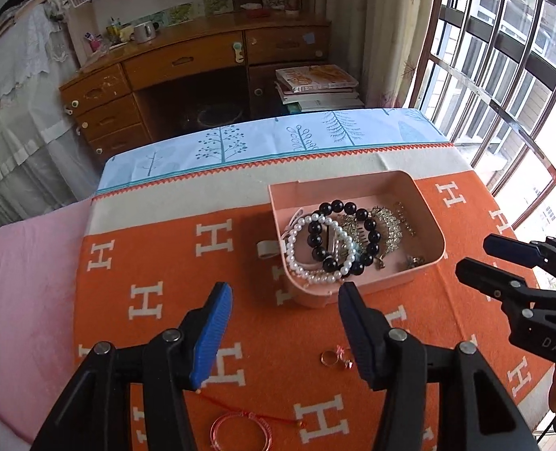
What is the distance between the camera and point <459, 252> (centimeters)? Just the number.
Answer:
26.0
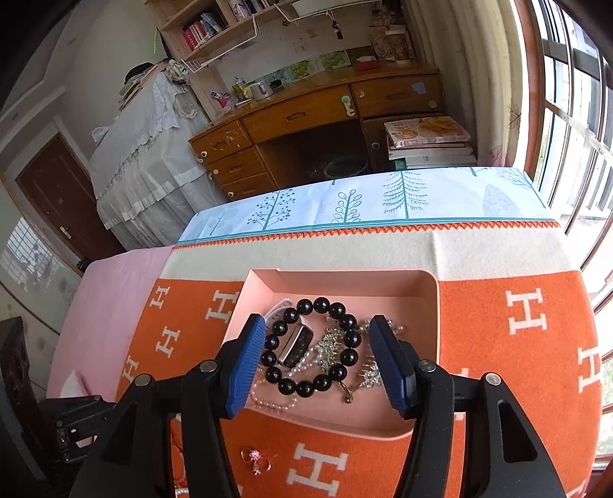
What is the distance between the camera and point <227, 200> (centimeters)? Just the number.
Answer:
137.8
